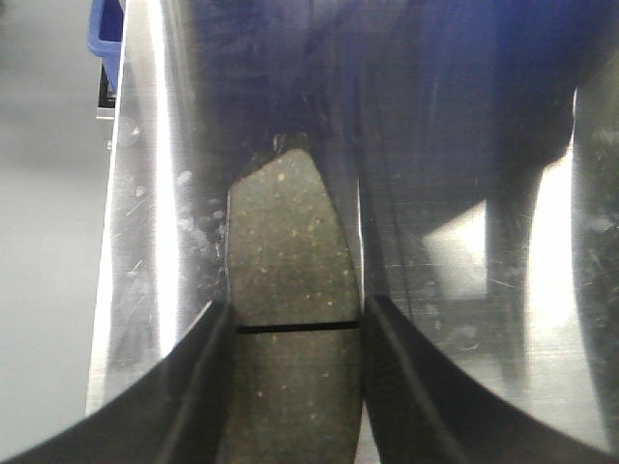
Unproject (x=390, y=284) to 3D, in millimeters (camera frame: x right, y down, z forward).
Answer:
(53, 43, 274)

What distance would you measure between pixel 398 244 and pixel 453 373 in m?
0.203

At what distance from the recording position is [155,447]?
0.060 metres

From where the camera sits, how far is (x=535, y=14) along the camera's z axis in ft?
1.202

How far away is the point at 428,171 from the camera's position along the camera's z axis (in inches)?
12.03

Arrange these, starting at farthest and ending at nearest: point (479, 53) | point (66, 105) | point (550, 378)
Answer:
1. point (66, 105)
2. point (479, 53)
3. point (550, 378)

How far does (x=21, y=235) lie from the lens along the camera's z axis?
0.984m

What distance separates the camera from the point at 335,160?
305mm

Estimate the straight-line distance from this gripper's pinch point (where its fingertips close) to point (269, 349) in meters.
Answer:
0.009

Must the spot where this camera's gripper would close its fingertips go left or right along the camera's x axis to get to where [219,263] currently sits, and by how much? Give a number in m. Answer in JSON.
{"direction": "left", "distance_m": 0.046}

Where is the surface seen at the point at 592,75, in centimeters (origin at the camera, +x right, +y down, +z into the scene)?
(21.0, -9.6, 34.4)

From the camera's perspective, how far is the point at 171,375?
8.1 centimetres

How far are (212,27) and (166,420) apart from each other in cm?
32.3

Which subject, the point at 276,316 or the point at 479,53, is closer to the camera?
the point at 276,316

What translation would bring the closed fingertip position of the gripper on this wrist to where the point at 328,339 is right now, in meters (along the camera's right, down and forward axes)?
(0.007, 0.003, 0.001)

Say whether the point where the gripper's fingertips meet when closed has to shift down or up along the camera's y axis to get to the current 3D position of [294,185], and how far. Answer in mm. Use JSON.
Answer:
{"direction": "up", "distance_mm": 37}

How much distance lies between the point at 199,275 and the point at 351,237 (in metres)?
0.091

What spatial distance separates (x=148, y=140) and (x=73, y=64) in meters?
0.964

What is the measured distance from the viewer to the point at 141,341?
258mm

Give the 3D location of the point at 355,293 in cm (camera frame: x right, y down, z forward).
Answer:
(1.5, 2.2, 12.6)

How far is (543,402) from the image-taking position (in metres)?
0.254

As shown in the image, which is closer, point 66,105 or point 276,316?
point 276,316

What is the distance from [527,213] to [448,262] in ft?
0.205

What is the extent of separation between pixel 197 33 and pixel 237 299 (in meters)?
0.269

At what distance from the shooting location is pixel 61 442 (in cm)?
6.3

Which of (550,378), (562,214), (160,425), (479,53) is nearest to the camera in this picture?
(160,425)
